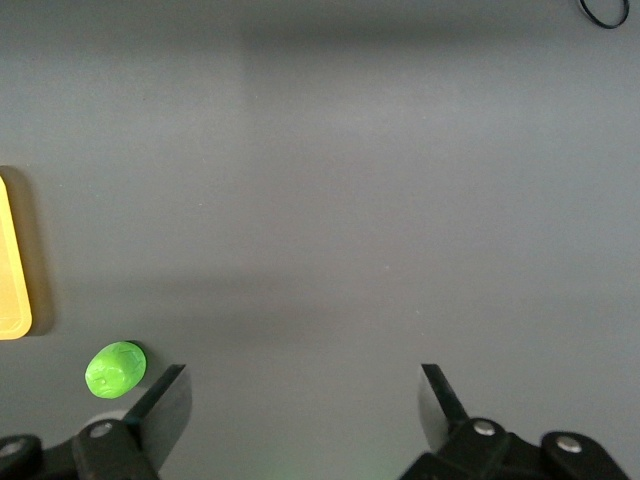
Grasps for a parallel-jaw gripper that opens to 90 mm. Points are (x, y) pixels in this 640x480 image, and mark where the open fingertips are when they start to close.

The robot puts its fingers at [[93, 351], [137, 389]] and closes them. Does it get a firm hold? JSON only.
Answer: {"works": true}

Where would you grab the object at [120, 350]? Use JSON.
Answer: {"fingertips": [[93, 349], [138, 389]]}

